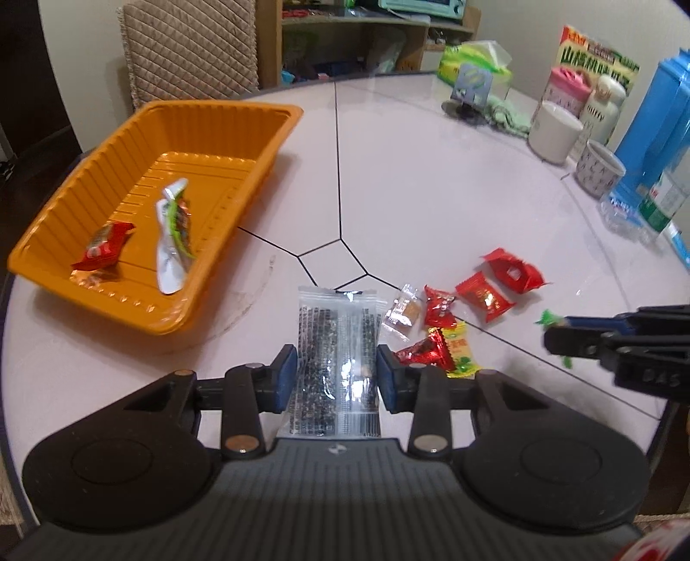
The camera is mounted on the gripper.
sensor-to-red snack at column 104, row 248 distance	22.6 centimetres
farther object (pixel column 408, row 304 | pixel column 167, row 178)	pixel column 167, row 178
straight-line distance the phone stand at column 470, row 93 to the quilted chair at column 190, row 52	83.9 centimetres
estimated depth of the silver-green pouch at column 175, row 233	24.1 centimetres
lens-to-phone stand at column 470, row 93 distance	43.9 centimetres
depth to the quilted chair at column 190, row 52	74.9 centimetres
